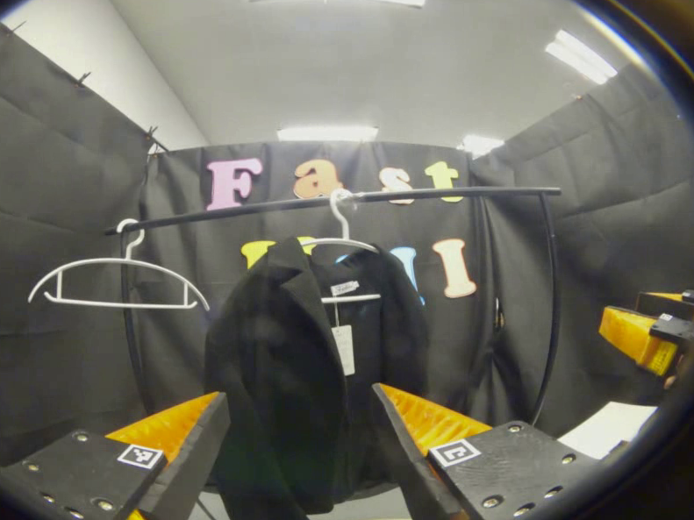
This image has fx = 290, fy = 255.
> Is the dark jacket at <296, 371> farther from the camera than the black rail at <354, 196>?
no
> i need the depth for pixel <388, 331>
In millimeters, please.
455 millimeters or so.
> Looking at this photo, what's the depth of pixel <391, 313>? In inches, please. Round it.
Around 18 inches.
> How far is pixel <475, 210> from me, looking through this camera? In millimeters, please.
Approximately 1283 millimeters.
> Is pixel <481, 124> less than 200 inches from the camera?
yes
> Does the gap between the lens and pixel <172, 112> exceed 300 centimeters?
no
